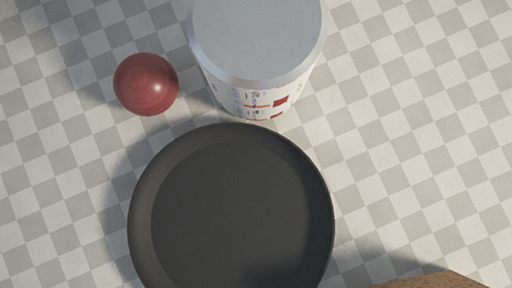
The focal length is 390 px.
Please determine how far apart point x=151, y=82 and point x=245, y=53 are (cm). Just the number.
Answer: 9.3
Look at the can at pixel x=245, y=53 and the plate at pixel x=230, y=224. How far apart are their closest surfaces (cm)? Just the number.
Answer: 0.4
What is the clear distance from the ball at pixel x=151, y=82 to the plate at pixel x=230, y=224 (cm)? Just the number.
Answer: 2.1
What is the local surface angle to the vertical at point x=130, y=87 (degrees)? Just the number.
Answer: 68
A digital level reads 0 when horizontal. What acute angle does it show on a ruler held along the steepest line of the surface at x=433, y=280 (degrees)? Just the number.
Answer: 90
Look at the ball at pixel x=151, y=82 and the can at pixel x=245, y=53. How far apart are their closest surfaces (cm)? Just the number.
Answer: 2.1
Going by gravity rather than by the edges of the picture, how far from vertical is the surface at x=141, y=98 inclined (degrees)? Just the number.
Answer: 51
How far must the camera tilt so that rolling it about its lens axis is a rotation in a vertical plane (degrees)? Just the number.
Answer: 85
